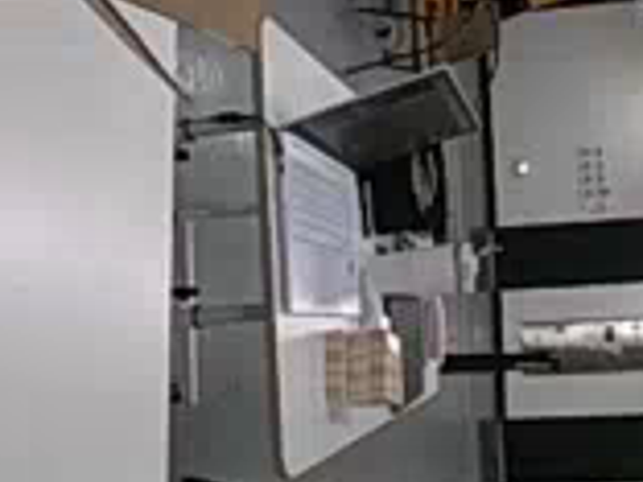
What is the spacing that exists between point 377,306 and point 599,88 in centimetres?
903.9

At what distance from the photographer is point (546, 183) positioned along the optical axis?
10121 mm

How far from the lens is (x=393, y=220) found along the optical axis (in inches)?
65.62

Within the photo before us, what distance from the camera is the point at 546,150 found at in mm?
10099

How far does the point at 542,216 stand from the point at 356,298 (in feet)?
29.616

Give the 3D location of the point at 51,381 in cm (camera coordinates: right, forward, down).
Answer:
(-13.9, 48.6, 7.3)

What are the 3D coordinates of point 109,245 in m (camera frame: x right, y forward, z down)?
(-0.123, 0.548, 0.002)

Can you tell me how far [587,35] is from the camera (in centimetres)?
989.0

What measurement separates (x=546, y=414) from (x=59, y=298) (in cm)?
1034.7

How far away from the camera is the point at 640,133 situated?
383.88 inches

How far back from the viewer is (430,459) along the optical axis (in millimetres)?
6612

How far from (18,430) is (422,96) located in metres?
0.842

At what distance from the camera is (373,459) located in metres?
5.020

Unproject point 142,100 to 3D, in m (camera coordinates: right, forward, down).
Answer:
(-0.114, 0.593, -0.091)

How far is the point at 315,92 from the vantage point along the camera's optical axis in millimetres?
1359

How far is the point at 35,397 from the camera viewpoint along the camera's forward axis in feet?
1.543

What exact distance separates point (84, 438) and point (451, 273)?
1122 mm

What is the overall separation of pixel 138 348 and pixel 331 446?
79.4cm
